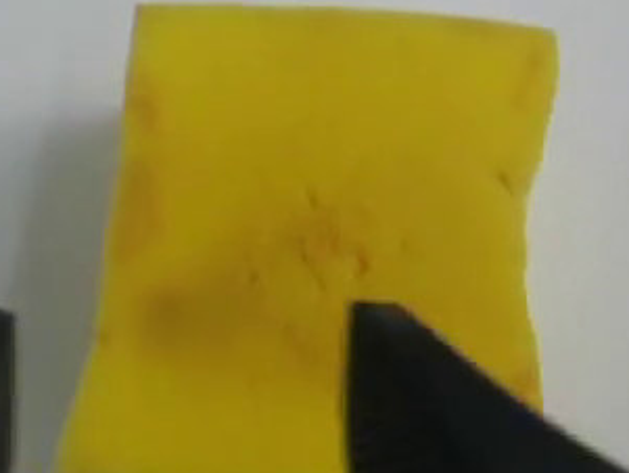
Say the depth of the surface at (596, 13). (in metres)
In camera coordinates, the surface at (596, 13) has a depth of 0.328 metres.
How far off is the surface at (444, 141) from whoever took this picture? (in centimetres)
The camera sees the surface at (444, 141) at a depth of 24.8 centimetres.
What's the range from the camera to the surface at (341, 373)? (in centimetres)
The z-distance from the camera to the surface at (341, 373) is 22.9 centimetres.
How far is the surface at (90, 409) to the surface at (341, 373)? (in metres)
Going straight from the surface at (90, 409) to the surface at (341, 373) covers 0.056 metres.
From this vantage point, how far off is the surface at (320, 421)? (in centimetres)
From the lens, the surface at (320, 421) is about 22.6 centimetres away.
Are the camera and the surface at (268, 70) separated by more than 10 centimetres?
Yes.
